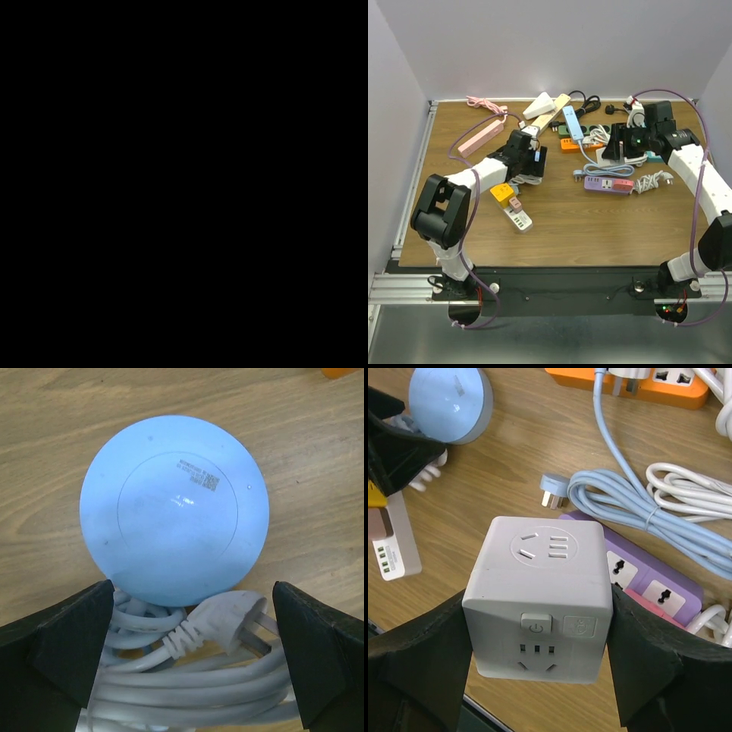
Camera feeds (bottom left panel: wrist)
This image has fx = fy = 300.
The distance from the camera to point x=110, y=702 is 0.137 meters.
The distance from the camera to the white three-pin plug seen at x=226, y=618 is 0.141 meters.
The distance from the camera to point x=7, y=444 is 0.189 meters.
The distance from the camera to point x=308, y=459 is 0.185 meters.
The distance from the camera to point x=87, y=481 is 0.155 meters.
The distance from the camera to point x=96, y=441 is 0.188 meters.
